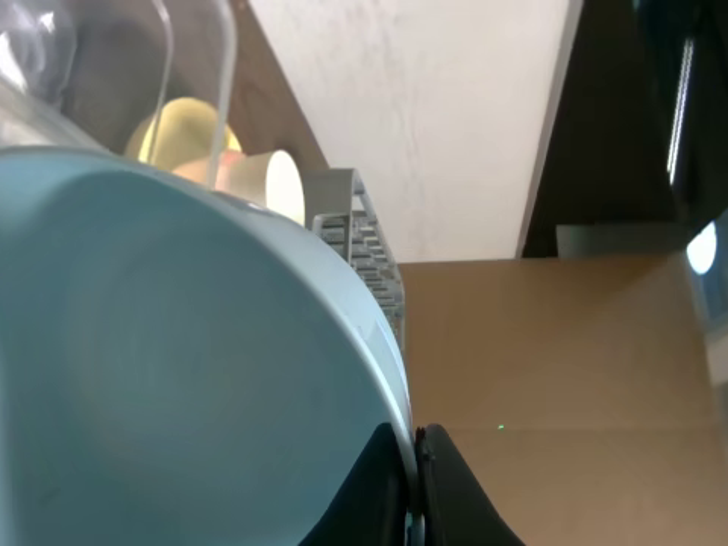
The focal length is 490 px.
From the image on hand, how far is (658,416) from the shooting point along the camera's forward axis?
1003 mm

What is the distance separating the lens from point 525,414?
106.1 centimetres

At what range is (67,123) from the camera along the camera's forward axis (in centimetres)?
28.3

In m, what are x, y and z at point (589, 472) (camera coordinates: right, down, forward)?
(0.476, 0.421, 0.998)

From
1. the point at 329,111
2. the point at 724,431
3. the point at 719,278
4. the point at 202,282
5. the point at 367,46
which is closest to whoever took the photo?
the point at 202,282

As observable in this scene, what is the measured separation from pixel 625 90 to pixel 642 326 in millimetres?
597

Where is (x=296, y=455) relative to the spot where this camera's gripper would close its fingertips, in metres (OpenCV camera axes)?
(-0.024, 0.014, 0.037)

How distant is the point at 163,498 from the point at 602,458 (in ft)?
3.545

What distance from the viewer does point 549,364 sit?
108.5 cm

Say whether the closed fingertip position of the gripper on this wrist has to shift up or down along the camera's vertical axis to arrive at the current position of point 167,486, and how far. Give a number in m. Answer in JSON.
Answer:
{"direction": "down", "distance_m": 0.025}

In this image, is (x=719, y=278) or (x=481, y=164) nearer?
(x=481, y=164)

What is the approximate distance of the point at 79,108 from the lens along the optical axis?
0.295 m

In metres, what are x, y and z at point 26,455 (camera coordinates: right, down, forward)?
(-0.084, 0.046, 0.129)

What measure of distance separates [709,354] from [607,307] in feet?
0.775

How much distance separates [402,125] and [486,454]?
723 millimetres

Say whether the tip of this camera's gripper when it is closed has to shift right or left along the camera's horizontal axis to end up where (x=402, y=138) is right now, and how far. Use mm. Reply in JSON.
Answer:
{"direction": "right", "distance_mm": 55}

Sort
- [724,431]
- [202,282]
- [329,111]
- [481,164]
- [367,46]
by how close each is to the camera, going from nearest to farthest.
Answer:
[202,282] < [367,46] < [329,111] < [481,164] < [724,431]

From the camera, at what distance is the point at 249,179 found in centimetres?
35.1

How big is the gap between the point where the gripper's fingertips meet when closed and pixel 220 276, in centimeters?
6.0

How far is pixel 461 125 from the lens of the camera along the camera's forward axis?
733 mm

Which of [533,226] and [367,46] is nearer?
[367,46]

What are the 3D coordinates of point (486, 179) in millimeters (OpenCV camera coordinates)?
(222, -168, 875)

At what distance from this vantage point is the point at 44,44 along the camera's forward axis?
27.2 centimetres

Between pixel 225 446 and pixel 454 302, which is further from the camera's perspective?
pixel 454 302

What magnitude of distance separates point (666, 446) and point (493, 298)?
0.482 m

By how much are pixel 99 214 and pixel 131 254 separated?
14 millimetres

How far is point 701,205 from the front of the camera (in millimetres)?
1066
